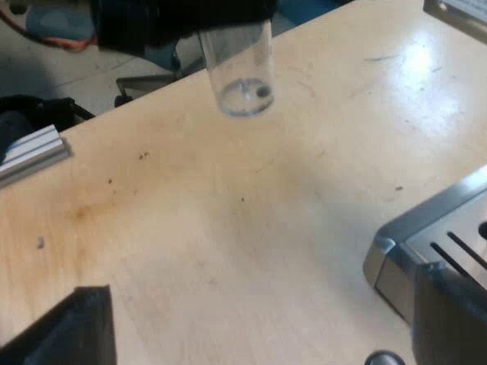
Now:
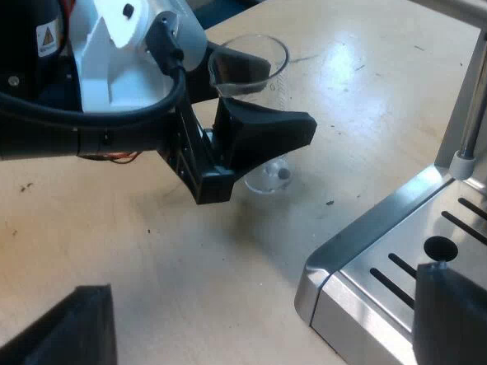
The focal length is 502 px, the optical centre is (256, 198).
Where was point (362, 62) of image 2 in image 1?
[440, 64]
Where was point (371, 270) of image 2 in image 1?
[431, 244]
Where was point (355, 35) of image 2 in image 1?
[435, 38]
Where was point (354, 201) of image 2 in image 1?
[421, 188]
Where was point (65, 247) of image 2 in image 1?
[175, 207]
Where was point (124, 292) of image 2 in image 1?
[222, 246]
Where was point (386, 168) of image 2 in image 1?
[453, 162]
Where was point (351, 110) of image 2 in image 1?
[425, 108]
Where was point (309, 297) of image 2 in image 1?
[376, 263]
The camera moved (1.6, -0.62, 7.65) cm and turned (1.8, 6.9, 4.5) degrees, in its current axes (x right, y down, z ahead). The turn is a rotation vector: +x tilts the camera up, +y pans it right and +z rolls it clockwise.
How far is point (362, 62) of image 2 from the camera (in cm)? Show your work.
Same point in image 1: (440, 64)
Lens distortion: small
Without the rotation = (440, 64) rotated by (-1.8, -6.9, -4.5) degrees = (363, 74)
Shift in y = 74 - 62 = 12 px
Pixels from centre = 74 - 198 = -124 px
Depth = (focal length * move down - pixels from centre * move ahead) / shift = (502 * (-0.62) - (-124) * 7.65) / 12 = (-311.24 - (-948.6)) / 12 = 637.36 / 12 = 53.1 cm
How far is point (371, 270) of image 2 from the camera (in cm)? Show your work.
Same point in image 1: (431, 244)
Lens distortion: small
Without the rotation = (431, 244) rotated by (-1.8, -6.9, -4.5) degrees = (370, 247)
Shift in y = 247 - 270 = -23 px
Pixels from centre = 247 - 198 = 49 px
Depth = (focal length * move down - pixels from centre * move ahead) / shift = (502 * (-0.62) - 49 * 7.65) / (-23) = (-311.24 - 374.85) / (-23) = -686.09 / (-23) = 29.8 cm
